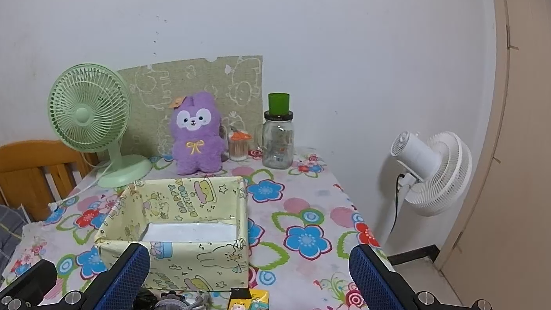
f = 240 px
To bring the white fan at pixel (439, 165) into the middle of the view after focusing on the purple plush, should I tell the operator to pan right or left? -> right
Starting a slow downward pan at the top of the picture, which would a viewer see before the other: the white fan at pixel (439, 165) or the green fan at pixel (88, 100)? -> the green fan
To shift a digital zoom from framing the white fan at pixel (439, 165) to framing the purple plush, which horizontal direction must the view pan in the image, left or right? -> left
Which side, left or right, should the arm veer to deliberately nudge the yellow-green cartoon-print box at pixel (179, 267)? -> left
